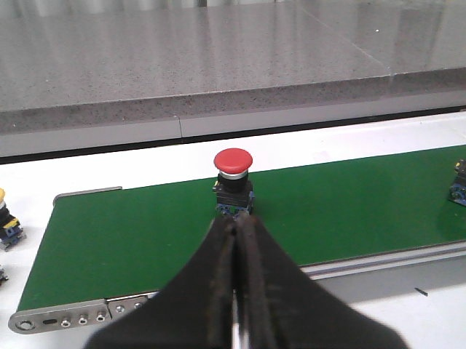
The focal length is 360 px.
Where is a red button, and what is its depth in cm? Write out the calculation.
Pixel: (234, 160)
Edges: (214, 161), (252, 161)
Size in pixels = 252 − 214 = 38 px
Real size ≈ 3.8 cm
Distance from the camera = focal length × real size ÷ size in pixels = 360 × 3.8 ÷ 38 = 36.0 cm
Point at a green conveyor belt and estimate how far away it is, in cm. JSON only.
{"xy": [112, 243], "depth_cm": 36.1}
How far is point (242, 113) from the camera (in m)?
0.622
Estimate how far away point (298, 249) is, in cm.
34.6
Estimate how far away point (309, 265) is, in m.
0.330
